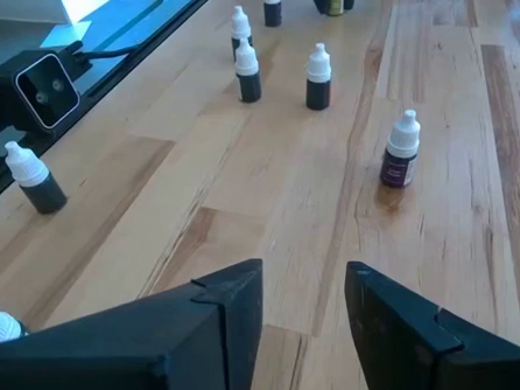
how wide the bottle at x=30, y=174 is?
Roughly 2 cm
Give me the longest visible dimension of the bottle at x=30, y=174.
Roughly 5 cm
